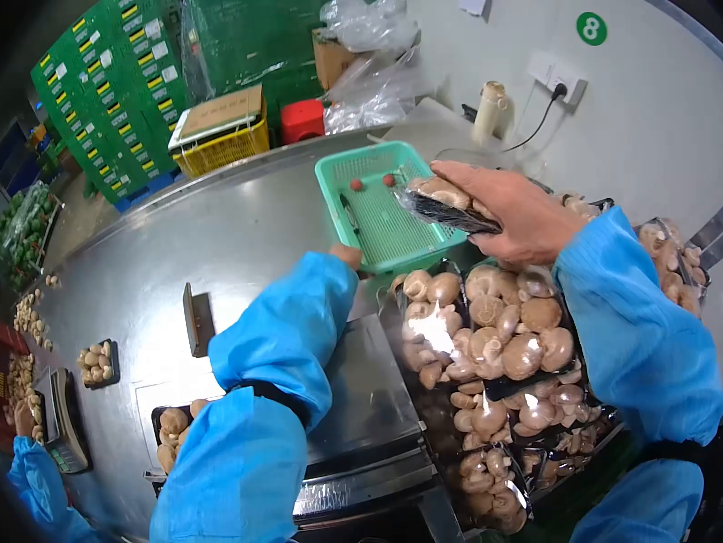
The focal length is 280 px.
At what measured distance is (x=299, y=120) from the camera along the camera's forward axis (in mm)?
1459

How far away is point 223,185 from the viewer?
0.720 metres

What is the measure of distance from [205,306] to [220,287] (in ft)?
0.205

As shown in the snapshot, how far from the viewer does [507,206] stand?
0.203 m

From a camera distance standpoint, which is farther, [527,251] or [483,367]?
[483,367]

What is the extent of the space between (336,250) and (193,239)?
0.458 metres

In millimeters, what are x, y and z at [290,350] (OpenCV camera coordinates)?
(-66, 72, 242)

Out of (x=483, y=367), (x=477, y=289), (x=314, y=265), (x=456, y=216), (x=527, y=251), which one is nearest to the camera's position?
(x=527, y=251)

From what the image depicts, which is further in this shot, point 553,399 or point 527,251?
point 553,399

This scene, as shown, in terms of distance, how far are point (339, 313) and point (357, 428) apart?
0.595 feet

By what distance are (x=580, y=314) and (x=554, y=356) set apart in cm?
5.9

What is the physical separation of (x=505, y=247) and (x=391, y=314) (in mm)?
326

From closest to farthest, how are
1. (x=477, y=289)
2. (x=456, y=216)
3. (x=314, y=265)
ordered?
(x=456, y=216) < (x=477, y=289) < (x=314, y=265)

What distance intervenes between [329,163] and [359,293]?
0.337 metres

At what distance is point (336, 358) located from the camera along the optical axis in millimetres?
436

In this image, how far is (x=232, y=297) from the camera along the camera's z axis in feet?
2.037

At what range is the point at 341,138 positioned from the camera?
2.616ft

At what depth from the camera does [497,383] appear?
295mm

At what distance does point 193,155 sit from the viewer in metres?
1.236

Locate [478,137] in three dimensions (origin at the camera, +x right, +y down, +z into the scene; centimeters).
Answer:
(37.5, -43.6, 76.7)

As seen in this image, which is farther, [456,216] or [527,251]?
[456,216]

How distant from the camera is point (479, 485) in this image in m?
0.282

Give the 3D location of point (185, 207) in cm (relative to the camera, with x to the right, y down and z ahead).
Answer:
(-51.3, -18.3, 67.2)
